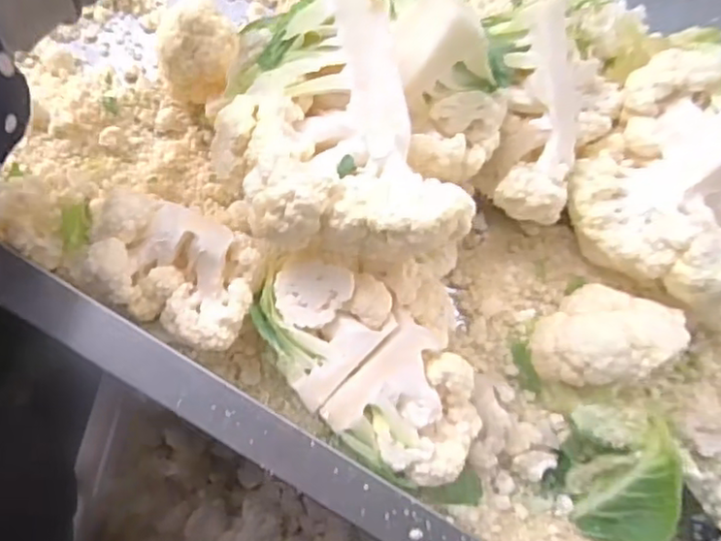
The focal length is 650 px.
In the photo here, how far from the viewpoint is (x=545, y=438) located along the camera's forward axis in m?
0.441

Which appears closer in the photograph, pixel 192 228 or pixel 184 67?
pixel 192 228

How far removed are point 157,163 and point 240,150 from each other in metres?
0.108

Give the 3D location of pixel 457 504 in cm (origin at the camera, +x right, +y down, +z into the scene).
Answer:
(5.6, 14.3, 40.2)

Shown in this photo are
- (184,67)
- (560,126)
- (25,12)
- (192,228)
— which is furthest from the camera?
(560,126)

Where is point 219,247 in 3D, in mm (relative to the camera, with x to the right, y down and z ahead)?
(-77, -11, 349)

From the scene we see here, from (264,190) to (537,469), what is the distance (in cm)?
24.7

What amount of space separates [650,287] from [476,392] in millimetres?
149

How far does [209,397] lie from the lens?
1.124 ft

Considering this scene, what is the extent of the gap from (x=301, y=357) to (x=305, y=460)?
0.057 metres

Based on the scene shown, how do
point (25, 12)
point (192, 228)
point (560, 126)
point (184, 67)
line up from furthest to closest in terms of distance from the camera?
point (560, 126)
point (184, 67)
point (192, 228)
point (25, 12)

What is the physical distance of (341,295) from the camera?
367 mm

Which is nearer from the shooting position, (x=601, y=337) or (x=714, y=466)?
(x=601, y=337)

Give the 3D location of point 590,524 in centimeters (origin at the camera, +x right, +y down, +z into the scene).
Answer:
(13.9, 16.2, 43.4)

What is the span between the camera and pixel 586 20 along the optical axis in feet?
1.714

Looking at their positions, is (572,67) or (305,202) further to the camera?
(572,67)

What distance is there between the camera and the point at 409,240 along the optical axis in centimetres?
32.2

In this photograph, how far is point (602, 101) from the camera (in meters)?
0.502

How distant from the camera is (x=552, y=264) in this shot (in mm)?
487

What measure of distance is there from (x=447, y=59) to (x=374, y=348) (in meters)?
0.159

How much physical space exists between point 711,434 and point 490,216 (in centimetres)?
20.2

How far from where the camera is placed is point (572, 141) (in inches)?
18.13

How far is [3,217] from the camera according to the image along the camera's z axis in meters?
0.336
